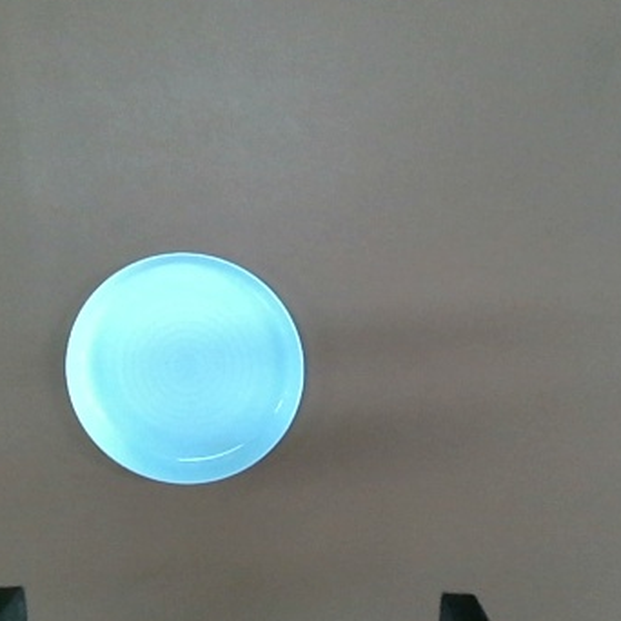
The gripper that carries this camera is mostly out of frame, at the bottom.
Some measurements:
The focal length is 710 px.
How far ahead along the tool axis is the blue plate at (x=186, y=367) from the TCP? Around 40.3 cm.
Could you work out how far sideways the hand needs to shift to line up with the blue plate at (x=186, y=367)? 6.5 cm to the left.
